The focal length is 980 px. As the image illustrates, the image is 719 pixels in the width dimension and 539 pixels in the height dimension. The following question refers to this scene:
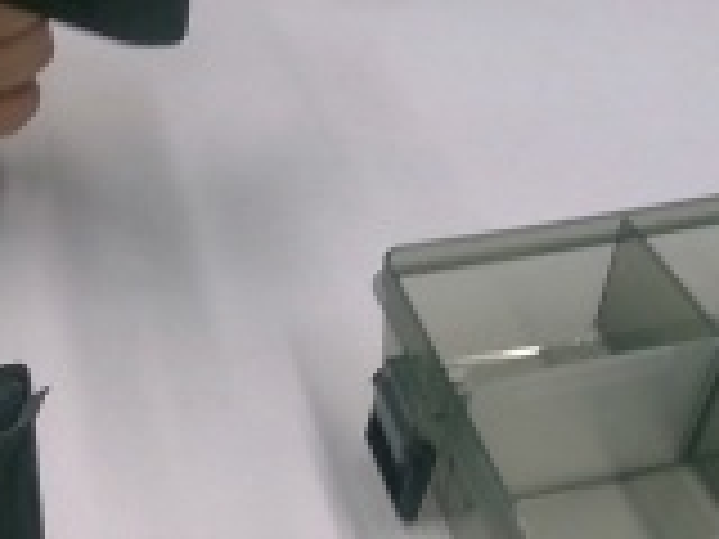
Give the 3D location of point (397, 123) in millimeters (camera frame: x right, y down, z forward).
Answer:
(13, -53, 366)

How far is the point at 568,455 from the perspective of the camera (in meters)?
0.225

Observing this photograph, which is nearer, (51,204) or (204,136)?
(51,204)

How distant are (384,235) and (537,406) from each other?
114 millimetres

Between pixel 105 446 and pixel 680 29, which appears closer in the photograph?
pixel 105 446

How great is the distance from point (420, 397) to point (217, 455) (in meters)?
0.060

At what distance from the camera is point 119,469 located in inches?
9.24

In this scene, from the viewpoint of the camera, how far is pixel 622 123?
1.213 ft

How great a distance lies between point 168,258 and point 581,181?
142 millimetres

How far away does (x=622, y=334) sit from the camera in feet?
0.848

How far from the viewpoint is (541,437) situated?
0.715ft

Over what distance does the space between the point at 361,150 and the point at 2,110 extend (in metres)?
0.124

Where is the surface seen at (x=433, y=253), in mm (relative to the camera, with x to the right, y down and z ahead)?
(17, -3, 238)

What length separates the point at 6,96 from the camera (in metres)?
0.285

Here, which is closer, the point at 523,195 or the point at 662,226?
the point at 662,226

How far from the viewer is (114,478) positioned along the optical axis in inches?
9.17

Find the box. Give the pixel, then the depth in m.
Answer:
[703,496], 0.233 m

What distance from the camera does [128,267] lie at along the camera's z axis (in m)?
0.296
